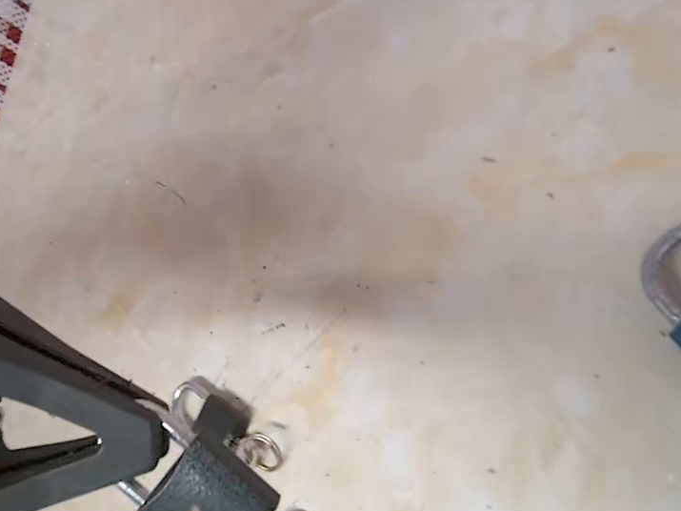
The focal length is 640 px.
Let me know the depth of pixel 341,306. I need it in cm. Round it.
32 centimeters
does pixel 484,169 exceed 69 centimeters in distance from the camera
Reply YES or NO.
NO
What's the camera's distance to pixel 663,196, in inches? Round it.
10 inches
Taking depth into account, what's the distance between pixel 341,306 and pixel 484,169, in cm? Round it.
9 centimeters
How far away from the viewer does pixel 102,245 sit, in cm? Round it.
48 centimeters
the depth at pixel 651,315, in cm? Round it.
24 centimeters
